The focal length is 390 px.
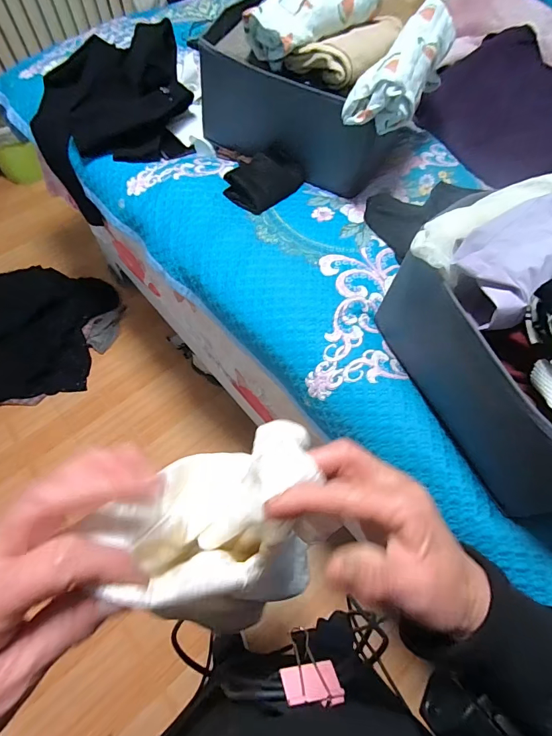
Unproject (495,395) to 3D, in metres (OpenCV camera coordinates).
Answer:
(0.254, 0.032, 0.459)

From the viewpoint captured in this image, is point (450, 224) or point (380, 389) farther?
point (380, 389)

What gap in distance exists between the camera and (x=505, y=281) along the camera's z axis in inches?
17.03

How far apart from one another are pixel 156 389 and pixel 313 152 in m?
0.928

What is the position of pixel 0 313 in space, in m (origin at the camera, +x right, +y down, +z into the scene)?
(-1.012, -0.202, 1.438)

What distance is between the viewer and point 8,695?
5.59 inches

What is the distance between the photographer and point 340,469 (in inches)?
8.49

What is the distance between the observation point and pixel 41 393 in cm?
140.9

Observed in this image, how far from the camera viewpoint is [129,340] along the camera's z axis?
4.899 feet

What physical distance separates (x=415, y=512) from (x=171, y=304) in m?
0.927

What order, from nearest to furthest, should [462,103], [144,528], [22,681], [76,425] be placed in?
[22,681], [144,528], [462,103], [76,425]

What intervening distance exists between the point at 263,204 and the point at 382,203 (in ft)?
0.753

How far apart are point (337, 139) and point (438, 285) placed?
0.427 meters

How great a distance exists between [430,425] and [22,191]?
84.93 inches

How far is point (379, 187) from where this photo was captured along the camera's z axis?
0.811m

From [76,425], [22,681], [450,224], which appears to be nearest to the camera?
[22,681]

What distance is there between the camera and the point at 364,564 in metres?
0.175

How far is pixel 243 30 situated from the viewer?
67.8 cm

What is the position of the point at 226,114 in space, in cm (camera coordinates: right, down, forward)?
(-10.0, -51.4, 80.2)

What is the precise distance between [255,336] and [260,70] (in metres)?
0.487

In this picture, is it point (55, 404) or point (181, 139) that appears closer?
point (181, 139)

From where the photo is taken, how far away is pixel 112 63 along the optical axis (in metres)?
0.863

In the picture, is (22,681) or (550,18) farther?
(550,18)
